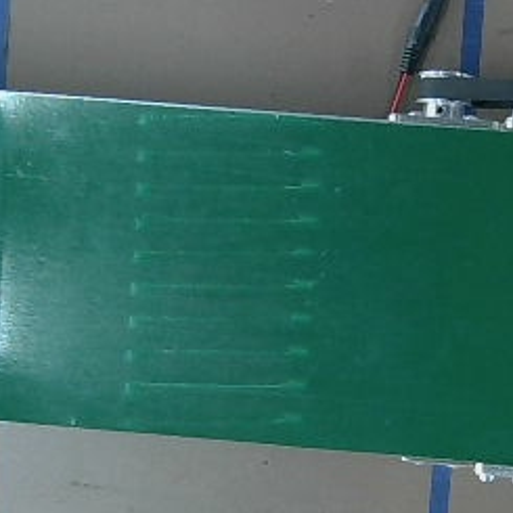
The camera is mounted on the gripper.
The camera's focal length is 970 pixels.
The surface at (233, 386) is 72 mm above the tabletop.
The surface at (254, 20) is 0 mm above the tabletop.
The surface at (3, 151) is 70 mm above the tabletop.
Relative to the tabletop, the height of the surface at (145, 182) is 70 mm.
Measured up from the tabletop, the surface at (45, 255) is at 70 mm.
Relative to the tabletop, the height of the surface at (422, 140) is 72 mm.
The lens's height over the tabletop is 504 mm.
